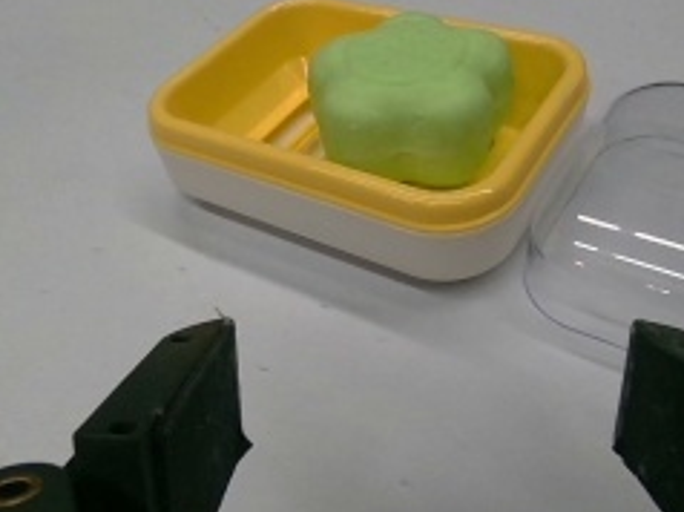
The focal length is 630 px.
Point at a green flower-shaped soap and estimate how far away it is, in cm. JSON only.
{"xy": [415, 90], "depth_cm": 17.7}
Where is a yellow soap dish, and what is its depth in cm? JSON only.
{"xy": [231, 104], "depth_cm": 23.0}
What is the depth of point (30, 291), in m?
0.21
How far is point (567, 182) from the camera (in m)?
0.21
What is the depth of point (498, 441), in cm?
15.8
